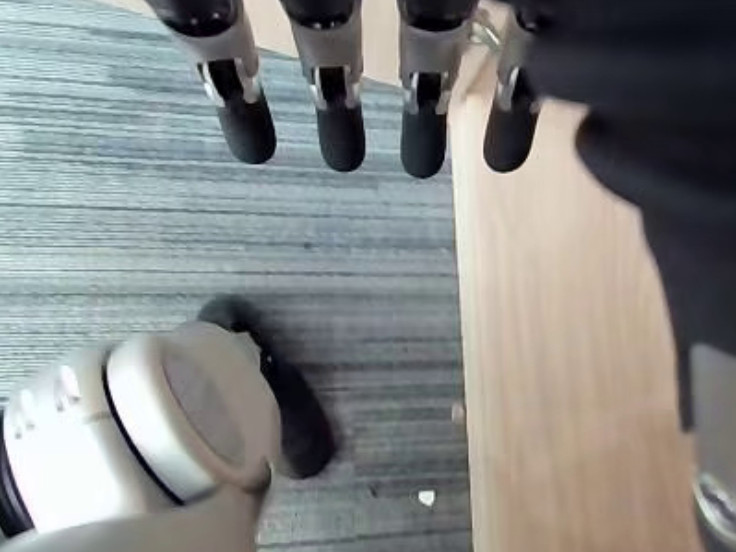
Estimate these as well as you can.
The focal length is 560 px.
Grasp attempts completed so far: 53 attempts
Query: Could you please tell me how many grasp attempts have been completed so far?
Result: 53 attempts
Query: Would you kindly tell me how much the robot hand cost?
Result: I can't tell from the photo.
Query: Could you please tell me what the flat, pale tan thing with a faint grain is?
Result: It looks like a wooden surface, such as a board or tabletop.
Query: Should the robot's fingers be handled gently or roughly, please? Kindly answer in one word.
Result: Gently
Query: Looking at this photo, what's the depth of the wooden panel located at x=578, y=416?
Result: 21.1 in
